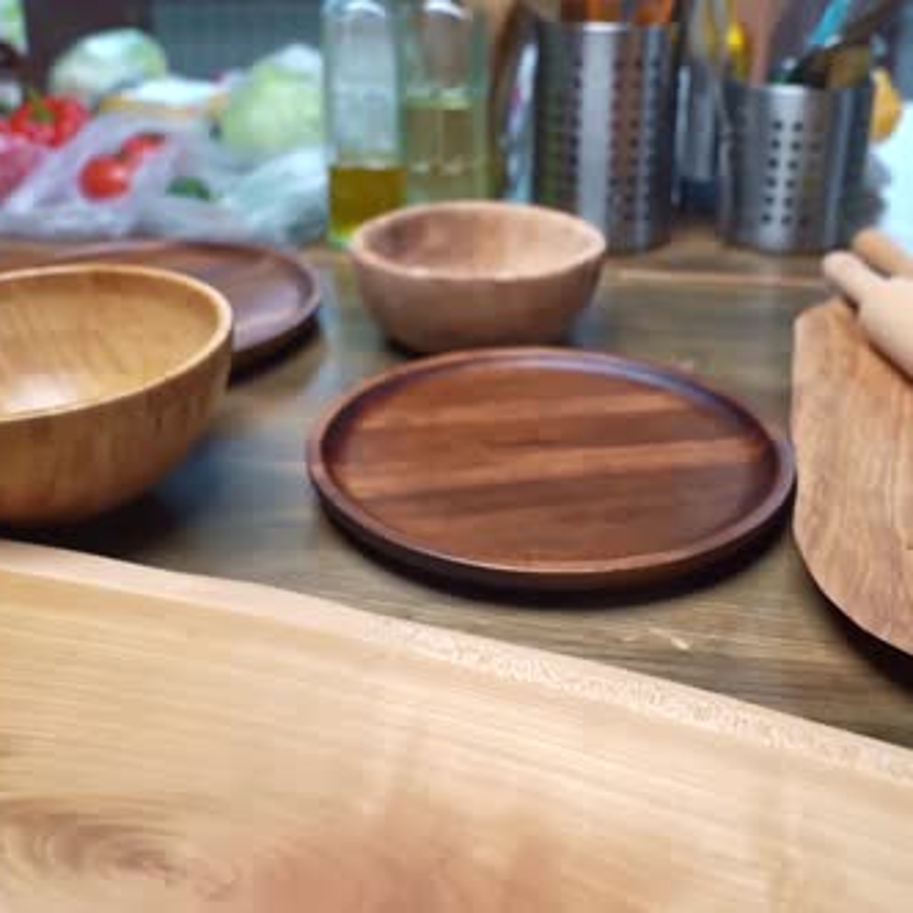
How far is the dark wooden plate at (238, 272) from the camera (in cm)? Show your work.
Edge pixels: (0, 266), (322, 300)
Real size ≈ 27.8 cm
Size in the image = √((322 - 0)² + (300 - 266)²) = 324 px
Focal length ≈ 1040 px
Distance from the camera = focal length · real size / size in the image = 1040 · 27.8 / 324 = 89.2 cm
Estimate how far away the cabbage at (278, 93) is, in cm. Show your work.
Edge pixels: (272, 52), (271, 156)
Real size ≈ 11.8 cm
Size in the image = √((272 - 271)² + (156 - 52)²) = 104 px
Distance from the camera = focal length · real size / size in the image = 1040 · 11.8 / 104 = 118.0 cm
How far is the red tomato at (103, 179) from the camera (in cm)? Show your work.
Edge pixels: (78, 176), (134, 176)
Real size ≈ 5.7 cm
Size in the image = 134 - 78 = 56 px
Distance from the camera = focal length · real size / size in the image = 1040 · 5.7 / 56 = 105.9 cm
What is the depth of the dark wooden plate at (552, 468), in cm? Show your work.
Edge pixels: (307, 468), (794, 468)
Real size ≈ 26.8 cm
Size in the image = 794 - 307 = 487 px
Distance from the camera = focal length · real size / size in the image = 1040 · 26.8 / 487 = 57.2 cm
